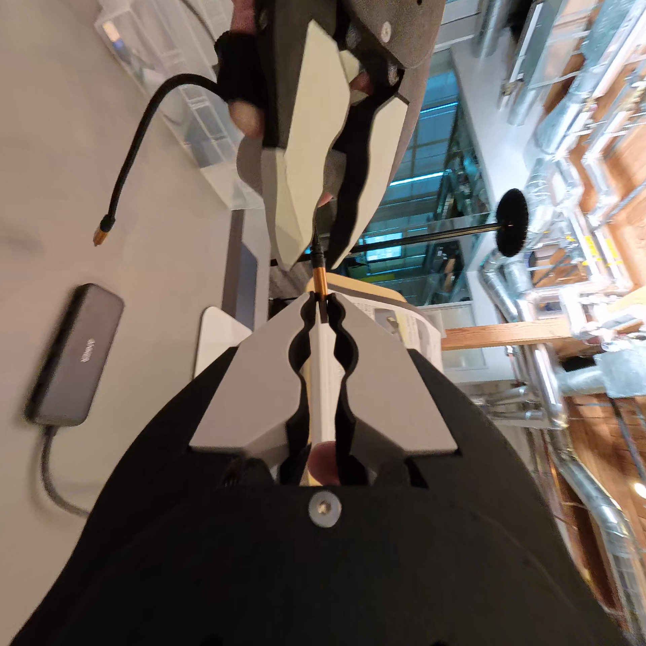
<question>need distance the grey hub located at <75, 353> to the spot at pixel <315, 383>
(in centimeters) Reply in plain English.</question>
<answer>The segment joining the grey hub located at <75, 353> and the spot at pixel <315, 383> has a length of 24.8 cm.</answer>
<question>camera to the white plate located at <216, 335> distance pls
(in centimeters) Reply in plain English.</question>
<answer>The depth of the white plate located at <216, 335> is 43.2 cm.</answer>
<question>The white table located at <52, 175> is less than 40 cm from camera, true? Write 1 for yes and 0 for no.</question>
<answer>1</answer>
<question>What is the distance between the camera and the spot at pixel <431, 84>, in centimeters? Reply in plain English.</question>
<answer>In camera coordinates, the spot at pixel <431, 84> has a depth of 432.3 cm.</answer>
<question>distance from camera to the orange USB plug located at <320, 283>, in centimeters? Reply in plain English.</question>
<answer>From the viewpoint of this photo, the orange USB plug located at <320, 283> is 14.0 cm away.</answer>
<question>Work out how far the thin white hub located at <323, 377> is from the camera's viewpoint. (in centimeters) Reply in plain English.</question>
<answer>Looking through the camera, the thin white hub located at <323, 377> is about 36.4 cm away.</answer>
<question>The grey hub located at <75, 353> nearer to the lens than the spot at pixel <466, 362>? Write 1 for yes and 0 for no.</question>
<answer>1</answer>
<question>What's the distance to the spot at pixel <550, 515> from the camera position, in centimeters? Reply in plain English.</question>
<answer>The range from the camera to the spot at pixel <550, 515> is 5.3 cm.</answer>
